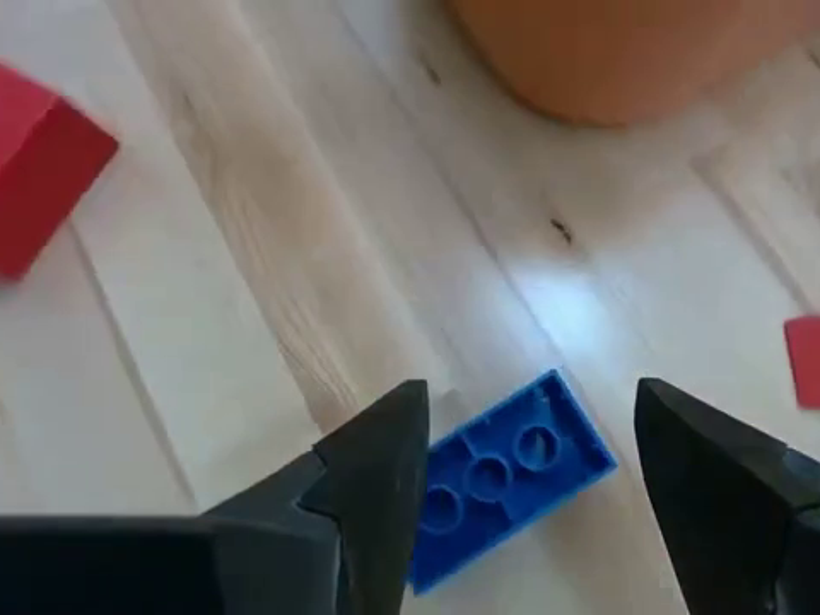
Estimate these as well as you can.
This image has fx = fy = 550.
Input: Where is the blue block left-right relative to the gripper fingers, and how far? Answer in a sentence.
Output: The left/right gap between the gripper fingers and the blue block measures 1 mm left.
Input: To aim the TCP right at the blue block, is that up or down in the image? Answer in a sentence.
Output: As shown by the wrist cam, the gripper reaches the blue block in aim by moving down.
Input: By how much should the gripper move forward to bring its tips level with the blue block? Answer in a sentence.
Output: In the pointing direction, the distance still to close between the jaws and the blue block is 26 mm.
